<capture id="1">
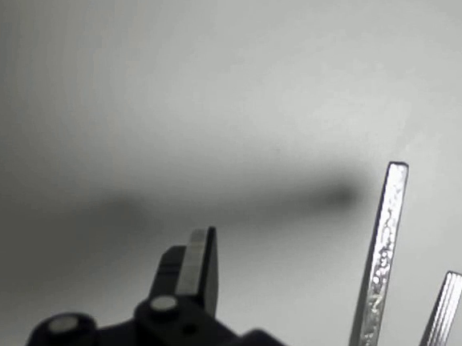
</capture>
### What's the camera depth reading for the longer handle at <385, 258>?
about 21.5 centimeters

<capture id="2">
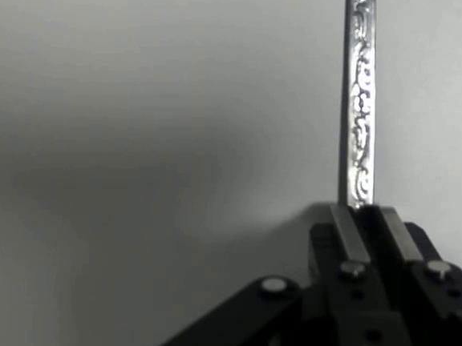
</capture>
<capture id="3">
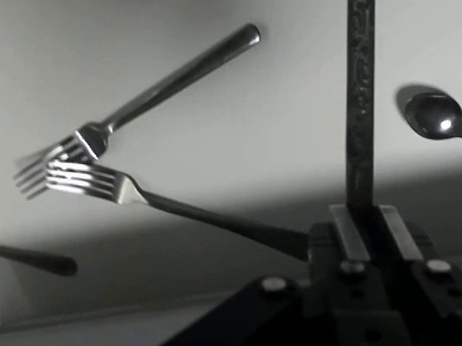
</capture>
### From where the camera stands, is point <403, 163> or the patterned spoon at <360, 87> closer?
the patterned spoon at <360, 87>

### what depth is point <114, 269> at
about 43.1 centimeters

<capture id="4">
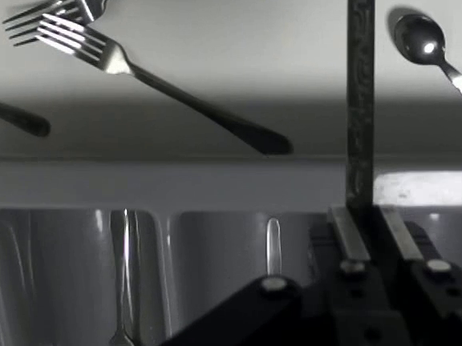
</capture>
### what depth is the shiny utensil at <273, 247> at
about 43.4 centimeters

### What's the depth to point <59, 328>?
about 45.9 centimeters

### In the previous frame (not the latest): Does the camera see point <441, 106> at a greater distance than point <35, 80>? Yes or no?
no

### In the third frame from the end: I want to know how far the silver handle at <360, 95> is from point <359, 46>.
about 1.5 centimeters

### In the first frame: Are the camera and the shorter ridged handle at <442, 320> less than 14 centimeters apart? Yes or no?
no

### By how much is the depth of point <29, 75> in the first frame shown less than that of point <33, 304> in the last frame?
23.6 centimeters

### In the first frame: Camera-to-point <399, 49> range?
about 20.6 centimeters

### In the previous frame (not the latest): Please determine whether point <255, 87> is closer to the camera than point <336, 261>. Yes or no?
no

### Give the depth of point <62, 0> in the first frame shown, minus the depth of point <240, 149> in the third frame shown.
-20.0 centimeters

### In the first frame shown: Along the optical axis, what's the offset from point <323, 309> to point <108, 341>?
about -10.2 centimeters

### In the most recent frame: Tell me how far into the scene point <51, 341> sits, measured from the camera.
about 45.2 centimeters

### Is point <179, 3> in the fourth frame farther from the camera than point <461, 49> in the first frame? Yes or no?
yes

